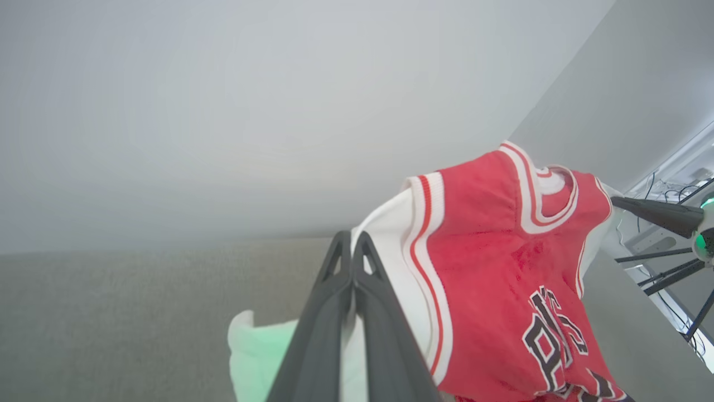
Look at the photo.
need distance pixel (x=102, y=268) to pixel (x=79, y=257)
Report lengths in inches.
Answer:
My estimate is 1.0 inches.
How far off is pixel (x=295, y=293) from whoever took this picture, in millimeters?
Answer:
It's 289 millimeters away.
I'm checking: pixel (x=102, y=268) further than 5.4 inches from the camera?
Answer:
yes
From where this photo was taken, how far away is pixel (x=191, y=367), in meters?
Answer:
Around 0.212 meters.
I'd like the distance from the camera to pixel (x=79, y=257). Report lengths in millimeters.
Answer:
Estimated at 248 millimeters.
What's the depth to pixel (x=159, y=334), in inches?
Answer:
About 8.7 inches.
